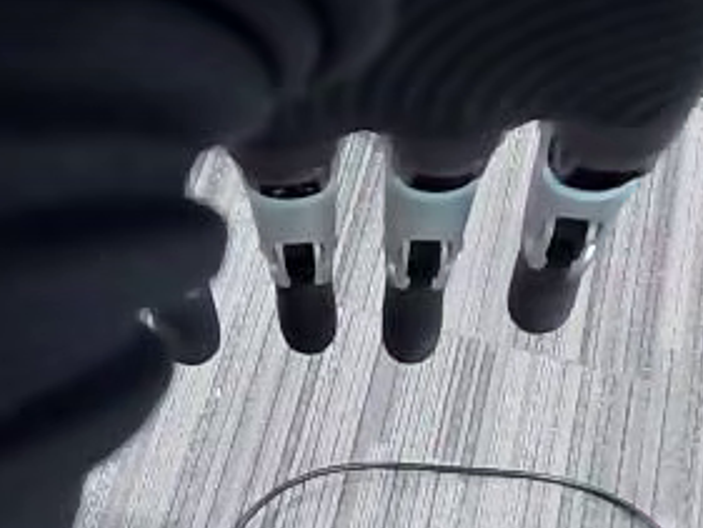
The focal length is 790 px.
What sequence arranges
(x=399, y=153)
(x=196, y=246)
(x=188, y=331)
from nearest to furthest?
(x=196, y=246) < (x=399, y=153) < (x=188, y=331)

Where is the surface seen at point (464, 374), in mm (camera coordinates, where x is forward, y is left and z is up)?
(709, -101, -99)

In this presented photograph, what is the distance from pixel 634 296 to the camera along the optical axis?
0.76 m

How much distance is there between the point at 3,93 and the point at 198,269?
0.03m

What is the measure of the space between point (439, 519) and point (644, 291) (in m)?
0.30

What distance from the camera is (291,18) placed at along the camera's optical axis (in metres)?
0.07

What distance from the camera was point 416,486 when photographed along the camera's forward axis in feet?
2.12

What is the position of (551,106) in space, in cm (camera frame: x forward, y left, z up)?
(10.6, -2.5, 1.9)

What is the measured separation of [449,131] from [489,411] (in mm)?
613

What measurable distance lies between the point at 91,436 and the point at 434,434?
63.3cm

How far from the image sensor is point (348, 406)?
0.68 metres

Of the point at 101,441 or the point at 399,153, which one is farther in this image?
the point at 399,153

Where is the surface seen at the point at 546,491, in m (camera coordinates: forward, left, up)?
(0.650, -0.163, -0.190)

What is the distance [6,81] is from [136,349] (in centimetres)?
2.5

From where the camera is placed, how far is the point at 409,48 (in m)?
0.09

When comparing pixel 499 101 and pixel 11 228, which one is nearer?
pixel 11 228

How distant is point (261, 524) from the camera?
24.42 inches

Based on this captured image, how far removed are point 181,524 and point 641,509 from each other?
0.38 metres

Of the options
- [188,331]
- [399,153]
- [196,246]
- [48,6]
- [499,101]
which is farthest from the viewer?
[188,331]

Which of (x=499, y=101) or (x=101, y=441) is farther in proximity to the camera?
(x=499, y=101)

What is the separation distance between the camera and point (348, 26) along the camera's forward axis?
81 mm

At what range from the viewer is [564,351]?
72.4cm

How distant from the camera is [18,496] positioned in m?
0.06
